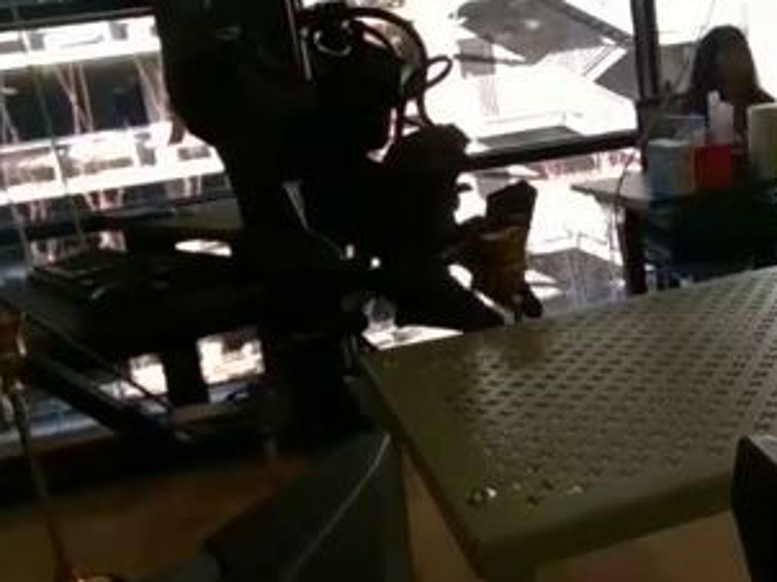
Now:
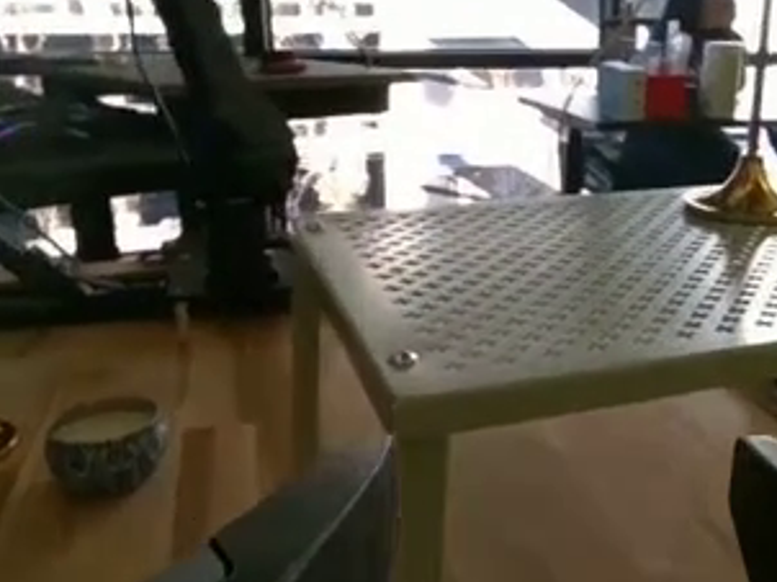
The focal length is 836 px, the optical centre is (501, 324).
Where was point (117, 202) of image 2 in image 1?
[202, 344]
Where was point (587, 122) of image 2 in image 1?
[641, 201]
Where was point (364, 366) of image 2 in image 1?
[445, 508]
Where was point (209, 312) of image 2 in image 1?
[297, 445]
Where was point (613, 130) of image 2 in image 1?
[667, 204]
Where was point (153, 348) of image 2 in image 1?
[246, 489]
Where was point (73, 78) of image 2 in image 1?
[152, 230]
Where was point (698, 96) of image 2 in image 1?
[747, 161]
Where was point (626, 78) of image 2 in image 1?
[673, 154]
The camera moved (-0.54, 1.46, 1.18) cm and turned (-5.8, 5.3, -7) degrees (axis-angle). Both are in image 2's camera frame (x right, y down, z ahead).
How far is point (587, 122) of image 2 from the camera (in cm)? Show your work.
Same point in image 1: (641, 201)
Lens distortion: small
Without the rotation = (641, 201) rotated by (5.8, -5.3, 7) degrees = (584, 129)
Disparity in y = 129 − 122 = 7 px, too small to triangulate
Depth by eye ≈ 255.2 cm
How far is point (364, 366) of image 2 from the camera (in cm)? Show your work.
Same point in image 1: (445, 508)
Lens distortion: small
Without the rotation = (445, 508) rotated by (5.8, -5.3, 7) degrees = (351, 410)
Disparity in y = 410 − 366 = 44 px
Pixels from centre = 410 − 324 = 86 px
Depth = (focal length × move down − pixels from centre × move ahead) ÷ disparity = (836 × 1.46 − 86 × 1.18) ÷ 44 = (1220.56 − 101.48) ÷ 44 = 1119.08 ÷ 44 = 25.4 cm
